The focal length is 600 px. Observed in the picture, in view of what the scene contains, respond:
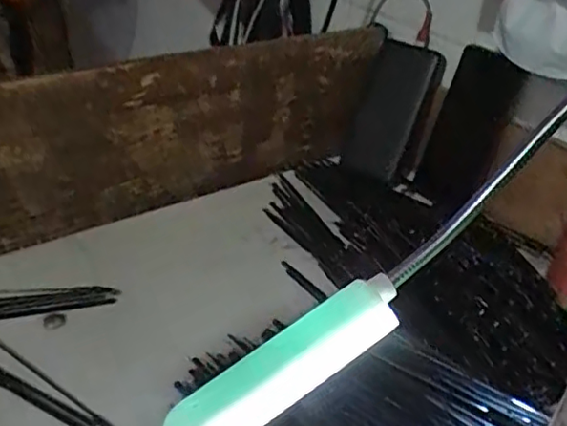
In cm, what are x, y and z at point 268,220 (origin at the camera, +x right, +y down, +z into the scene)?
(-1.5, 0.7, 60.1)

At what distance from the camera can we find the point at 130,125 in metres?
0.555

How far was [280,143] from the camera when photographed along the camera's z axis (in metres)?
0.664

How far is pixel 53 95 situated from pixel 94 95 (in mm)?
33

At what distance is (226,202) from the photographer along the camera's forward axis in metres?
0.629

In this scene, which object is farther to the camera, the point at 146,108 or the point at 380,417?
the point at 146,108

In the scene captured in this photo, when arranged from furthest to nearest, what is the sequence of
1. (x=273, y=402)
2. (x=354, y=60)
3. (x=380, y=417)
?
(x=354, y=60), (x=380, y=417), (x=273, y=402)

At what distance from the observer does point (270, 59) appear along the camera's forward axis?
61.5cm

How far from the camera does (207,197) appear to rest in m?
0.636

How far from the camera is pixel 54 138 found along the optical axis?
0.528 meters

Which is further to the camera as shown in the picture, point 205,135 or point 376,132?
point 376,132

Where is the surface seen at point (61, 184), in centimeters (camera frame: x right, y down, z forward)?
(-20.6, -2.6, 55.4)

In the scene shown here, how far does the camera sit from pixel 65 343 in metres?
0.473

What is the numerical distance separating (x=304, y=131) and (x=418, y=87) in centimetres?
13.3

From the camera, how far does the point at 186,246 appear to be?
0.576m

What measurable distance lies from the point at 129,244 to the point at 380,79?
1.071 ft

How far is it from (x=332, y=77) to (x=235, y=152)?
136 mm

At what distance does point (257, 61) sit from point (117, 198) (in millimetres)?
194

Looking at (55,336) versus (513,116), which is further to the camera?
(513,116)

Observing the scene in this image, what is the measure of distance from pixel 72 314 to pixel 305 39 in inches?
14.48

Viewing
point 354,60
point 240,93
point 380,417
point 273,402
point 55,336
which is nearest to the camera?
point 273,402

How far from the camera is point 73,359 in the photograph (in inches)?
18.25

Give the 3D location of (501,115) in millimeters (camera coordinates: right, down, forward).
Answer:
(210, -94, 574)
